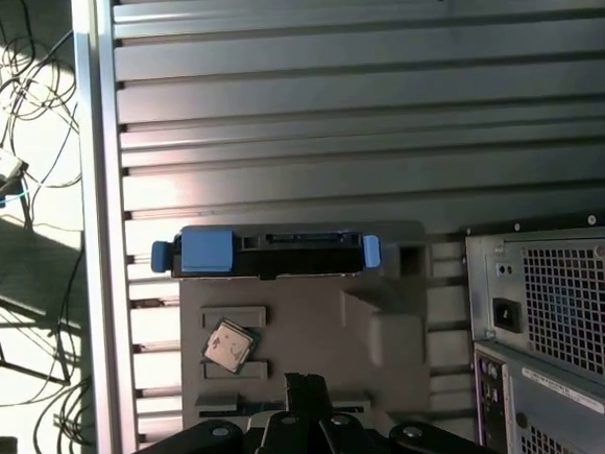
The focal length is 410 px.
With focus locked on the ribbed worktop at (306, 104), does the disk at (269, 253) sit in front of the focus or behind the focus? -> in front of the focus
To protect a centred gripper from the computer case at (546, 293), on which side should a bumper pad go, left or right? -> right
